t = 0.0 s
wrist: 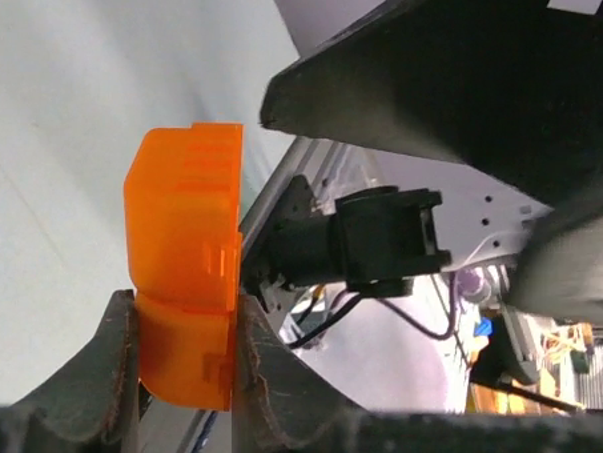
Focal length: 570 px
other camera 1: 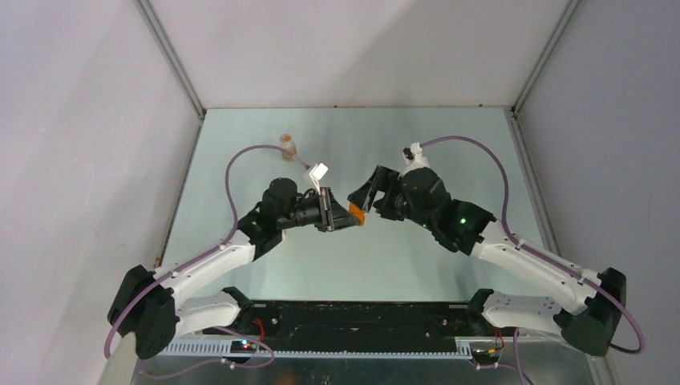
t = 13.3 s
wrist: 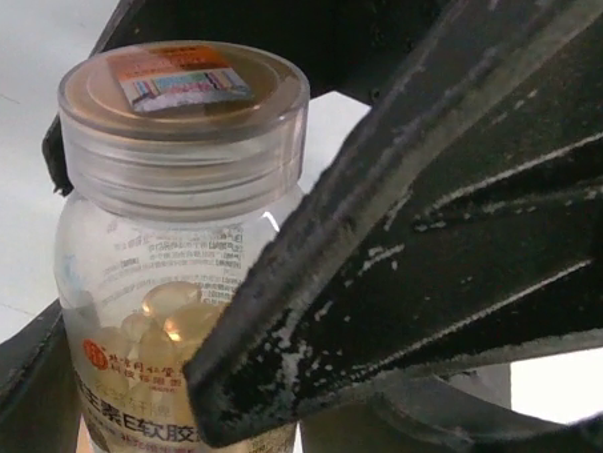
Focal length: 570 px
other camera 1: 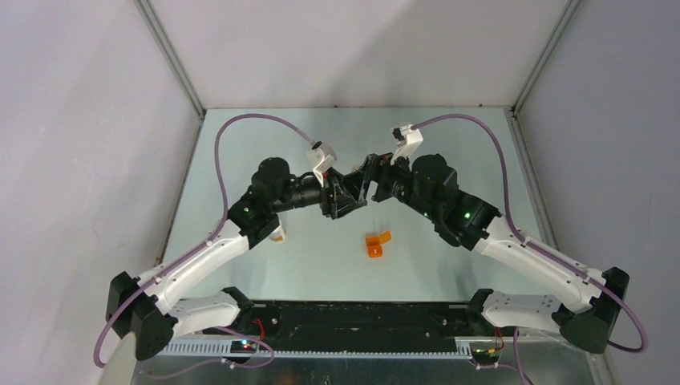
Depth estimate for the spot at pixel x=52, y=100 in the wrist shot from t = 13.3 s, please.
52.2 centimetres
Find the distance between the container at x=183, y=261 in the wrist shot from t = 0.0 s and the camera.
11.0 centimetres
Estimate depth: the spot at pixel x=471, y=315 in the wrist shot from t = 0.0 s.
114.9 centimetres
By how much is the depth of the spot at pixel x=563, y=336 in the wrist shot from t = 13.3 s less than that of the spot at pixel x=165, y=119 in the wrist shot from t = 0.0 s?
36.4 centimetres
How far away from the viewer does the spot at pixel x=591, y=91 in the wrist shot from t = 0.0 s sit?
16.9 centimetres
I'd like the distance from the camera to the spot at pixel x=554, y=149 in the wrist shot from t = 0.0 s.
17.5 centimetres
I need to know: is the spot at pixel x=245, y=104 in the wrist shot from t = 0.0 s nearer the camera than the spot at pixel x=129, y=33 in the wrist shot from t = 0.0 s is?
no
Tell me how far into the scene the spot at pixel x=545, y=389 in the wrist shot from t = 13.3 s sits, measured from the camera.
54.3 centimetres
